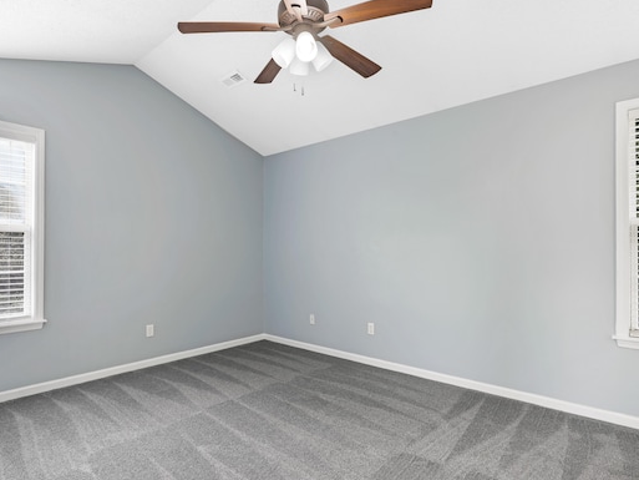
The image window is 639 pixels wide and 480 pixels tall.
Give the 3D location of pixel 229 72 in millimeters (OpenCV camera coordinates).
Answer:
(-887, -1630, 3671)

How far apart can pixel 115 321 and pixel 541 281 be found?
389cm

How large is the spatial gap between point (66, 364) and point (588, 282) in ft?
14.5

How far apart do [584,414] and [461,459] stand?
4.28 ft

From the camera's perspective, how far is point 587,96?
3.06m

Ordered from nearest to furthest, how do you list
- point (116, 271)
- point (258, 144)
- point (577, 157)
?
1. point (577, 157)
2. point (116, 271)
3. point (258, 144)

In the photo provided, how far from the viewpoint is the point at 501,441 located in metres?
2.57

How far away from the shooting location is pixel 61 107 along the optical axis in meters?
3.29

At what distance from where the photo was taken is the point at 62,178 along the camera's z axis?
329 cm

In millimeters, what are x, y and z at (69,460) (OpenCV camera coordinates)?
(-1507, 1325, 2135)

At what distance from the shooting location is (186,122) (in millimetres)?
4304

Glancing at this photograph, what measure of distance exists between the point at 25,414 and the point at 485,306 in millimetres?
3844

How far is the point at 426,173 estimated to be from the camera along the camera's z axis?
3820 mm

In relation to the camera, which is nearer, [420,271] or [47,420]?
[47,420]

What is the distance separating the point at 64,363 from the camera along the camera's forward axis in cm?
327

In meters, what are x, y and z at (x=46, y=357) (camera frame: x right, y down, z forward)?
(-2.43, 1.04, 3.16)

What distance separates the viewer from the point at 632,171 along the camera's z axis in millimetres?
2901

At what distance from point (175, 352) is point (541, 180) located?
393 cm

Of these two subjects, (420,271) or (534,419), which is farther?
(420,271)

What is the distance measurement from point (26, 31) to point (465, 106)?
3.56 metres

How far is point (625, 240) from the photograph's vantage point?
114 inches

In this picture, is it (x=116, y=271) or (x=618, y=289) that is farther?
(x=116, y=271)

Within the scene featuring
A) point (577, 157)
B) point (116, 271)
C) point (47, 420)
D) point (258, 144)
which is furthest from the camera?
point (258, 144)
